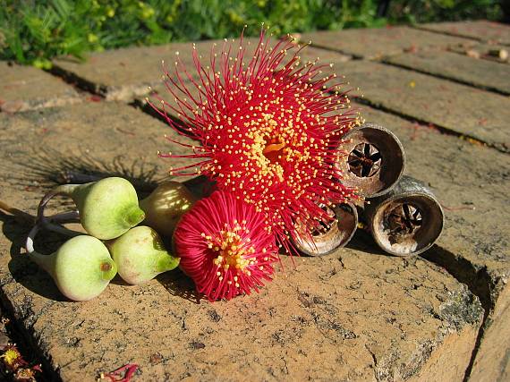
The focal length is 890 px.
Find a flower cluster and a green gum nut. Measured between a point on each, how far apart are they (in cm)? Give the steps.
Flower cluster: at (261, 139), depth ≈ 22.9 cm
Green gum nut: at (79, 267), depth ≈ 21.4 cm
Gap in the image plane ≈ 5.4 cm
Depth gap = 22.9 - 21.4 = 1.5 cm
Straight-line distance = sqrt(gap in the image plane^2 + depth gap^2) = sqrt(5.4^2 + 1.5^2) = 5.6 cm
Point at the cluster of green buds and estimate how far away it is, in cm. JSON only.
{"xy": [110, 234], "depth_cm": 22.2}
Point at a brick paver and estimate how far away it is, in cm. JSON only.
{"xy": [382, 41], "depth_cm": 50.0}
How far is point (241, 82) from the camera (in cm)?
23.4
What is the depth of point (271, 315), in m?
0.226
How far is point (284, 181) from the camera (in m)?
0.229
